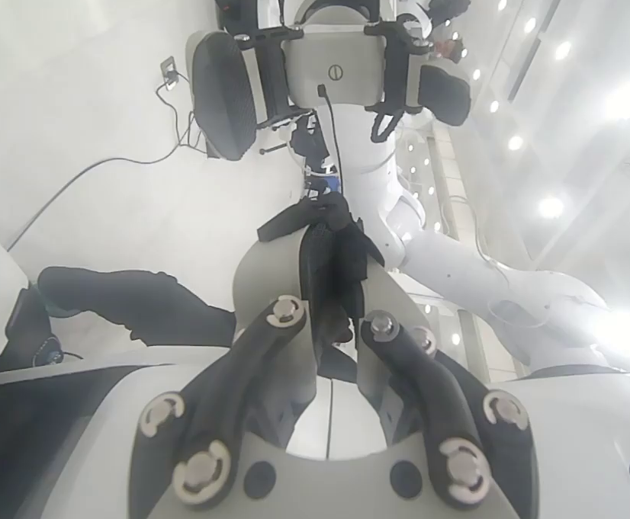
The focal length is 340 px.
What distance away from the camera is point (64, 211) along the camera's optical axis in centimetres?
121.6

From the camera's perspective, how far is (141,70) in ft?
4.666

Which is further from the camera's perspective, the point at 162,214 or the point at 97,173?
the point at 162,214

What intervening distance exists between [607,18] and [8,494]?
614.8 centimetres

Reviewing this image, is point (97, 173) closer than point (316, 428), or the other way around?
point (316, 428)

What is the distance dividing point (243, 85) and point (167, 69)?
1.726 meters

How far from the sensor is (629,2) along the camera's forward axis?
3.478 meters

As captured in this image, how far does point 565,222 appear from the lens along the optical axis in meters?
4.421

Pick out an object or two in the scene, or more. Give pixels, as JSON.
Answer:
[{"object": "thin strap", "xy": [336, 141]}]

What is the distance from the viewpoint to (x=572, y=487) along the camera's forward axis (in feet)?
0.899

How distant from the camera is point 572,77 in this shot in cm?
421.7

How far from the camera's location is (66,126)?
1.155 metres

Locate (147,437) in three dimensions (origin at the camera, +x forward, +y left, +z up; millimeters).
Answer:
(75, 33, -35)

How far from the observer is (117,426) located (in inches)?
12.17

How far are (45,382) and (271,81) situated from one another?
0.516m

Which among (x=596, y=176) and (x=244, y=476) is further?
(x=596, y=176)

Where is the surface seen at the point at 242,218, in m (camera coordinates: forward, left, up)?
(2.880, 0.589, 0.358)

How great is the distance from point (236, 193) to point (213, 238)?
0.452 meters
